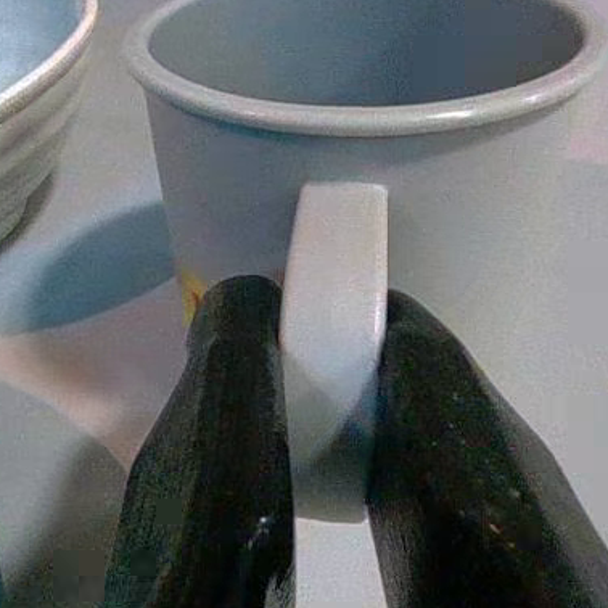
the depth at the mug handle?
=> 7.9 centimeters.
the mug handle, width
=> I'd say 1.1 centimeters.
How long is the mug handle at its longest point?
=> It measures roughly 4.5 centimeters.
